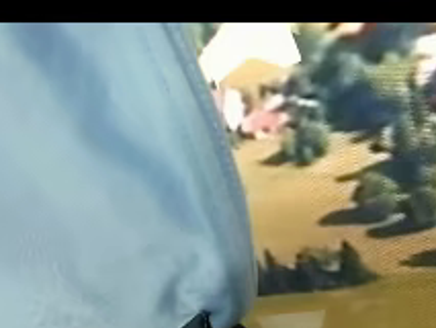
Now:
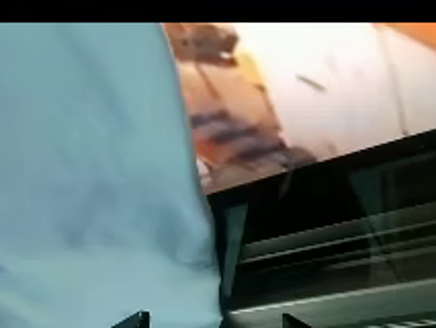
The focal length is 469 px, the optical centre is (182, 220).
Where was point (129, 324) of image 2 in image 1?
on the gripper
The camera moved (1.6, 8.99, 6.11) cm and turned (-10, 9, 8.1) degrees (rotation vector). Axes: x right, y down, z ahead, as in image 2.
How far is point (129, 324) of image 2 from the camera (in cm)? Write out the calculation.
Match in image 1: it moves with the camera, so can't triangulate
Depth ≈ 14.8 cm
